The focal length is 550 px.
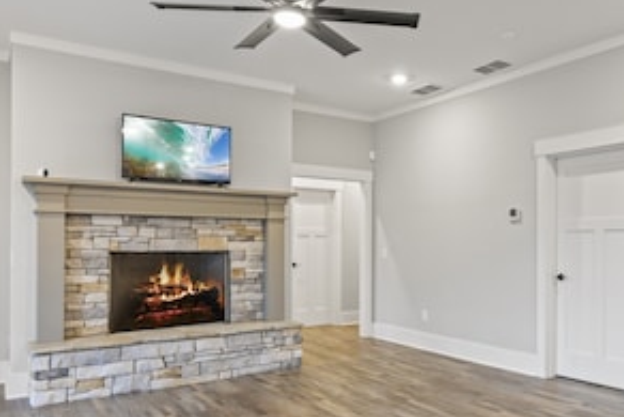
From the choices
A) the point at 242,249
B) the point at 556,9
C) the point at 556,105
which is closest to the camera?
the point at 556,9

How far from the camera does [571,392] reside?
4.22m

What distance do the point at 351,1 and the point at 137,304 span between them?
11.0 ft

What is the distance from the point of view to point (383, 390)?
4535mm

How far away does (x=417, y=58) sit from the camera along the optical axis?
5022 millimetres

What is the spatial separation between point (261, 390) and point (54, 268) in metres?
1.97

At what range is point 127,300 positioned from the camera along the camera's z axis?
541cm

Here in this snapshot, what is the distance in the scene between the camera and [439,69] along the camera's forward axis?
17.4 feet

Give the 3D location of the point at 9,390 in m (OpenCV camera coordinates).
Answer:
(-2.36, 1.49, 4.85)

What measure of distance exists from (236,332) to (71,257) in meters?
1.52

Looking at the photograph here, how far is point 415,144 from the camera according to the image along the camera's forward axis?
6.52m

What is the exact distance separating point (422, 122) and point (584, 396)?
140 inches

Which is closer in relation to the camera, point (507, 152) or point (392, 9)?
point (392, 9)

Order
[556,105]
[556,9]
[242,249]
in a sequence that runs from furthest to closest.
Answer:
1. [242,249]
2. [556,105]
3. [556,9]

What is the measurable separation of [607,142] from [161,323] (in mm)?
4391

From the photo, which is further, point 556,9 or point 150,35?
point 150,35

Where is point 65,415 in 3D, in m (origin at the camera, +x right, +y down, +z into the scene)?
(-1.73, 1.52, 4.28)

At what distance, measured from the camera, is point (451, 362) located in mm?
5511

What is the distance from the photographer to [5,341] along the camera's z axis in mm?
5378

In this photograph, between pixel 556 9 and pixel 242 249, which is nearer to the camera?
pixel 556 9

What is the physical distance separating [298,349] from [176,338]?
1.20 m

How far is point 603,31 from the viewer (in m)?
4.16

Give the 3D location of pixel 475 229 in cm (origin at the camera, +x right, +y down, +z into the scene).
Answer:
(176, 23, 561)
